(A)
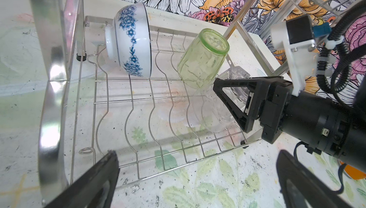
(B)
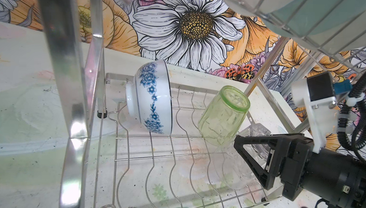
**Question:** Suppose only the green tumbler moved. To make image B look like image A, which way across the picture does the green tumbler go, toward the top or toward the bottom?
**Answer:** Toward the top

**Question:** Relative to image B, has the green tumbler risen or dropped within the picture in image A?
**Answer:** Risen

